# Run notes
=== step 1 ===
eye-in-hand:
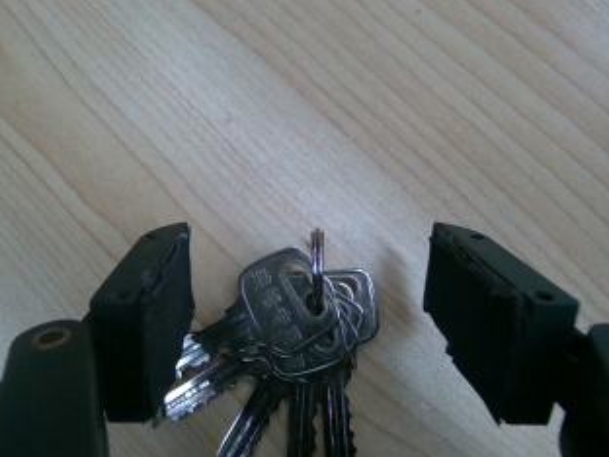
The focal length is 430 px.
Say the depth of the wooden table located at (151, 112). 12.2 cm, roughly.
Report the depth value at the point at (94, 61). The camera is 12.3 cm from the point at (94, 61).
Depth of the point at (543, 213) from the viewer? Close to 12.8 cm.
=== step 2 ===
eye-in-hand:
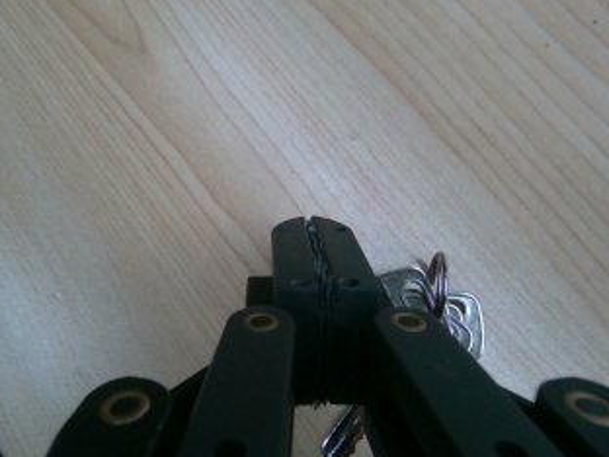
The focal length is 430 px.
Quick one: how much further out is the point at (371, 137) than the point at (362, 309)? Around 5.4 cm deeper.
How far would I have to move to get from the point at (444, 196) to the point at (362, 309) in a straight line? That's roughly 6.6 cm.
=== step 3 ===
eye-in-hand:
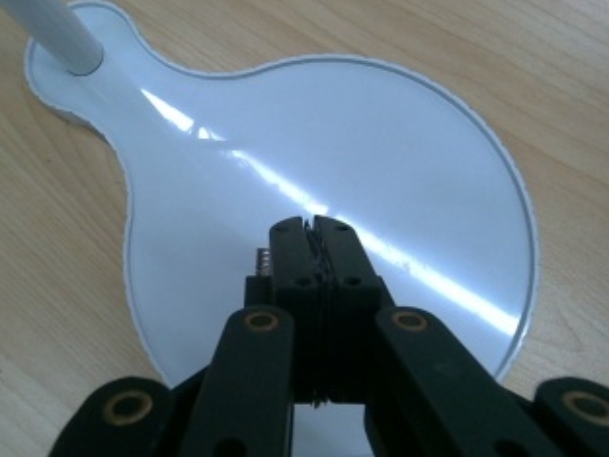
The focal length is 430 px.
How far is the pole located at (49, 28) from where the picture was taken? It's 16.6 cm away.
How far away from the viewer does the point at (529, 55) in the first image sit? Approximately 13.9 cm.
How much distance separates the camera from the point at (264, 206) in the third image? It's roughly 18.1 cm from the lens.
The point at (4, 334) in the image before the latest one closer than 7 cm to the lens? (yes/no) No
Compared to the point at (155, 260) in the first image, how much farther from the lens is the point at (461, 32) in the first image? It's 6.4 cm deeper.
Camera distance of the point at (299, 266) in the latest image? It's 9.0 cm away.
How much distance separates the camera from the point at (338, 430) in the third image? It's roughly 16.6 cm from the lens.
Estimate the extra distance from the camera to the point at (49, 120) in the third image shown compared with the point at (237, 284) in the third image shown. Roughly 2.8 cm farther from the camera.
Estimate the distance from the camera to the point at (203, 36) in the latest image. Roughly 20.6 cm.
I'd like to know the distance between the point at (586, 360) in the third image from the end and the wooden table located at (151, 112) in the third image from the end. Estimated: 11.6 cm.
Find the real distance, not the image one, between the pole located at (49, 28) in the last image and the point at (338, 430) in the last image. Roughly 20.0 cm.
